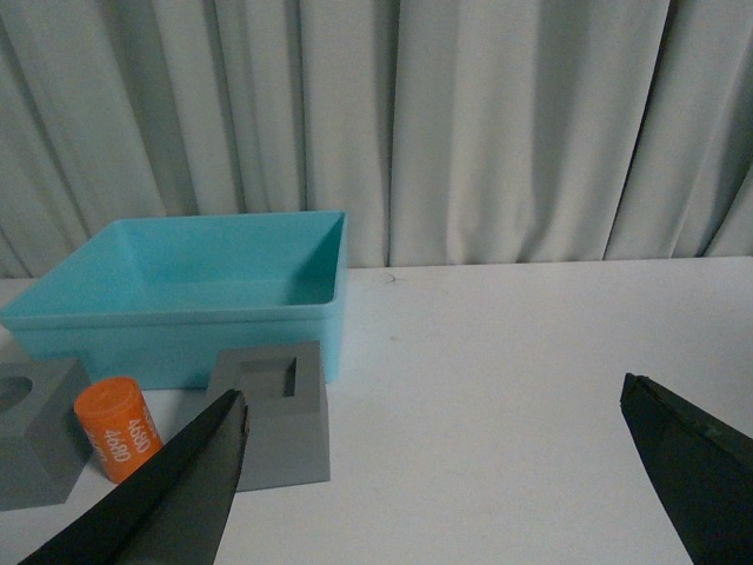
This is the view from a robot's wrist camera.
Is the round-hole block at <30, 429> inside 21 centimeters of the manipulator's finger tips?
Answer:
no
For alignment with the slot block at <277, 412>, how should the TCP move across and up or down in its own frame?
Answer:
left by 8.3 centimeters; down by 18.6 centimeters
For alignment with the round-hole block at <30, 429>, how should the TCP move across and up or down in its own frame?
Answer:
left by 26.5 centimeters; down by 19.2 centimeters
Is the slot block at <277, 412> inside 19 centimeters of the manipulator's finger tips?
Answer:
no
